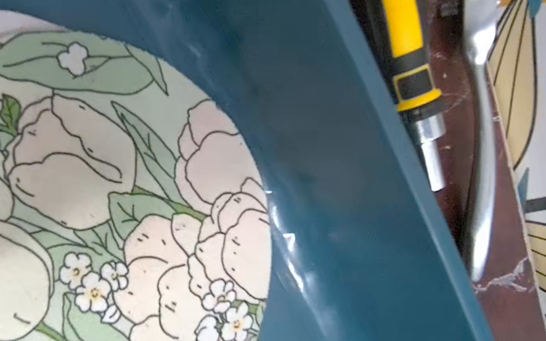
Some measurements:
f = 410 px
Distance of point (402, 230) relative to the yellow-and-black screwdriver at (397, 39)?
I get 94 millimeters.
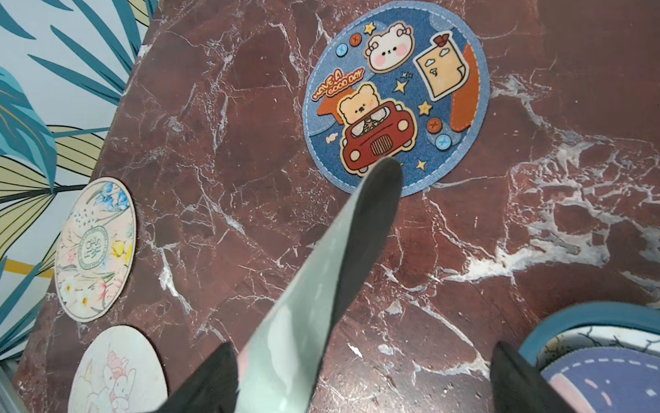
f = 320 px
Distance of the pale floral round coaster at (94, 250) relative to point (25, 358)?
I get 192 millimeters.
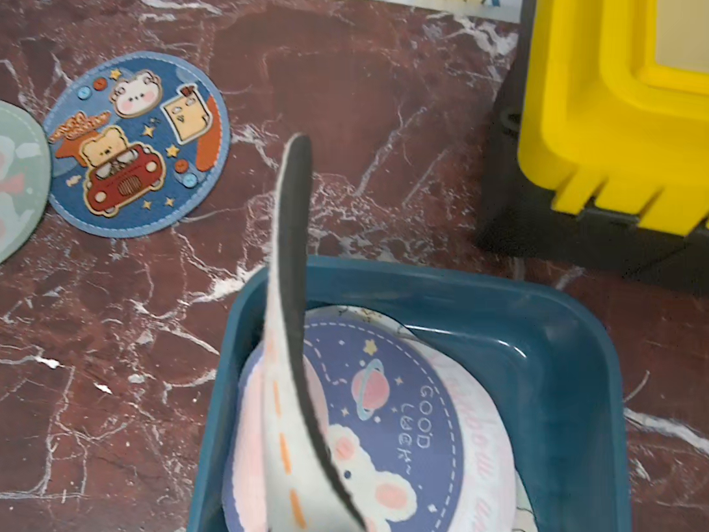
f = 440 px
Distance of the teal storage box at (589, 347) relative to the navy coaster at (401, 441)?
I get 133 millimeters.
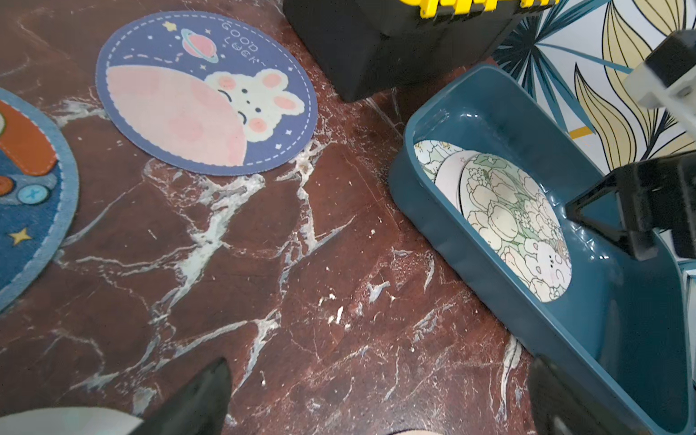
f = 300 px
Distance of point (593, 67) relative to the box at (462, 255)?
I get 458 millimeters.
